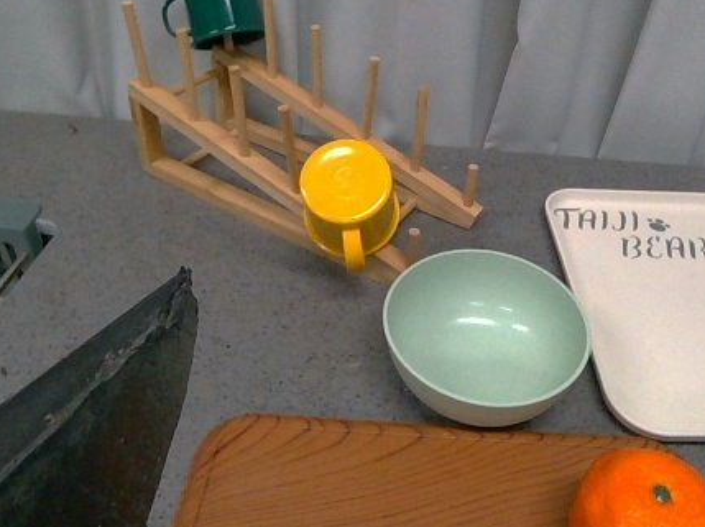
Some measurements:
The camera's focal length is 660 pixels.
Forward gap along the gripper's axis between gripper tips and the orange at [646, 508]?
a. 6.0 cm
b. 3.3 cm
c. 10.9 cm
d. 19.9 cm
c. 10.9 cm
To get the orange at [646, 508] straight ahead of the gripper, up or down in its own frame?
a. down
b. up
a. down
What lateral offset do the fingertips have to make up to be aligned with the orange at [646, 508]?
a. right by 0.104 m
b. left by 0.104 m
a. right by 0.104 m
